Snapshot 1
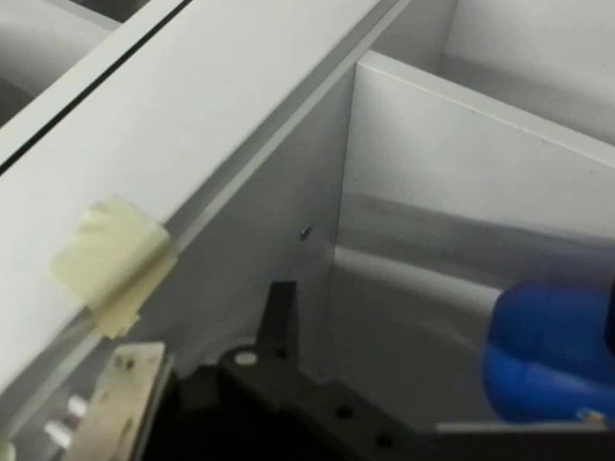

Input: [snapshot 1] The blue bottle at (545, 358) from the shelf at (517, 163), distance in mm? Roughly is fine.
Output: 66 mm.
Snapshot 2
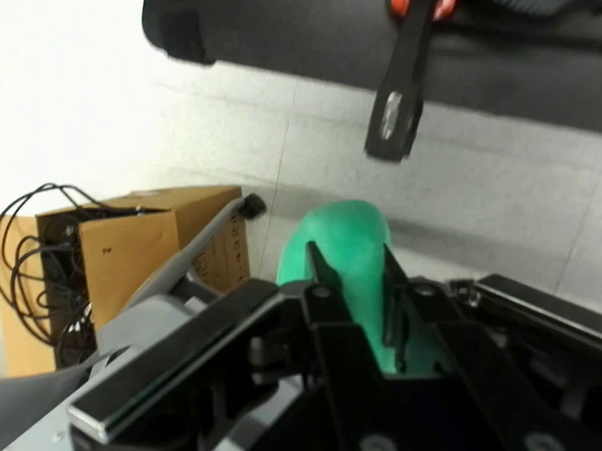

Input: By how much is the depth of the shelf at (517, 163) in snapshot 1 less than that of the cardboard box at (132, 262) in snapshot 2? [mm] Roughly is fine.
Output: 592 mm.
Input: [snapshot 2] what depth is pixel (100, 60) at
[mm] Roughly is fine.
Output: 1141 mm.
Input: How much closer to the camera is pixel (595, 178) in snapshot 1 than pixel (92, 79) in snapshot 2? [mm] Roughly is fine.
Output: 980 mm.
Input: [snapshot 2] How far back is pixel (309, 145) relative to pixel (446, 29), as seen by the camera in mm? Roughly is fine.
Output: 820 mm.
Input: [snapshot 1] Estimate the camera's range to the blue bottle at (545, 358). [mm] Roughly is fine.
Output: 178 mm.
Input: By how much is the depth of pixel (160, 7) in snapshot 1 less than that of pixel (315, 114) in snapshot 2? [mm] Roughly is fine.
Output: 831 mm.
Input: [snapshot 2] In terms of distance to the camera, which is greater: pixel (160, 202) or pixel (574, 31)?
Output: Pixel (160, 202).
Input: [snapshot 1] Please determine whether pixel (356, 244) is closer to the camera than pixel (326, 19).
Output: No.
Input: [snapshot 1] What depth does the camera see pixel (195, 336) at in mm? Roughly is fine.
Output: 178 mm.
